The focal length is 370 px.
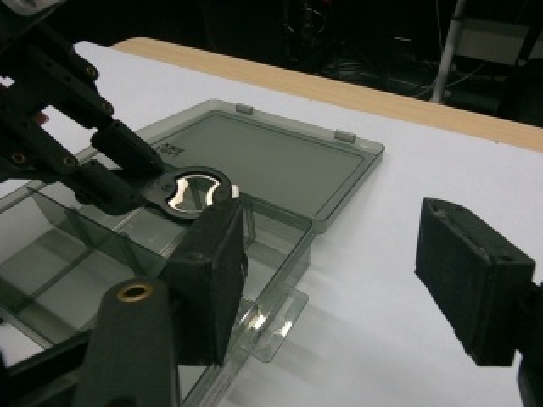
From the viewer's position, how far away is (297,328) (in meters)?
0.219

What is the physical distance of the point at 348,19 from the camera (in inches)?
74.73

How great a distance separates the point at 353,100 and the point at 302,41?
1.535 m

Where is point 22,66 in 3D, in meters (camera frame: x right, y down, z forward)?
(-0.122, -0.067, 0.191)

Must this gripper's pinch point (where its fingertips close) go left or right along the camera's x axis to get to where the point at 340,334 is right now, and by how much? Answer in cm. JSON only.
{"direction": "right", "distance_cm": 2.3}

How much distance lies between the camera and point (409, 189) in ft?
0.984

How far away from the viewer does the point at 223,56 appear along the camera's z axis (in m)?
0.580

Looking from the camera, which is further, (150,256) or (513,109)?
(513,109)

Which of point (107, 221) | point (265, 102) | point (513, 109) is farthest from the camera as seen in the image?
point (513, 109)

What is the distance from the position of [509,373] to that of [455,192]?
0.148 metres

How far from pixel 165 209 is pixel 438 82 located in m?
1.618

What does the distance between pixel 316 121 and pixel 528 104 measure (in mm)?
721

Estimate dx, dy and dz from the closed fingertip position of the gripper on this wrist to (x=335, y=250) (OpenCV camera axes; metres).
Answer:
(0.028, 0.027, 0.149)

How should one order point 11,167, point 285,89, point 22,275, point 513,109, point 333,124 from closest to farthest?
point 11,167 → point 22,275 → point 333,124 → point 285,89 → point 513,109

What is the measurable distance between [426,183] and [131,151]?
0.228 m

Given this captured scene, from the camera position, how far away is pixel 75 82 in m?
0.205

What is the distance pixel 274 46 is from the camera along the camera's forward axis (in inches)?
60.01

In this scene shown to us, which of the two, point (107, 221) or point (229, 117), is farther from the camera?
point (229, 117)

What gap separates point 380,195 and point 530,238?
112 mm

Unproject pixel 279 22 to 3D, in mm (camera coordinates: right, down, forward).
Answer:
(33, -719, 1463)

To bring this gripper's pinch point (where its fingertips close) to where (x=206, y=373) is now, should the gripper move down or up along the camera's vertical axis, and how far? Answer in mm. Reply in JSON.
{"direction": "down", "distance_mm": 67}

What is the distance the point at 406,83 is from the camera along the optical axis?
175.0 centimetres

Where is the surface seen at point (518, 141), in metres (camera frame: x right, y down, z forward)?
(0.267, -0.067, 0.377)

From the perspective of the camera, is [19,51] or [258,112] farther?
[258,112]

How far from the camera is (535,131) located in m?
0.390

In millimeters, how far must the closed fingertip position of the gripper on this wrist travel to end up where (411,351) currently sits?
135

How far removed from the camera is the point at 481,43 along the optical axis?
139.1 cm
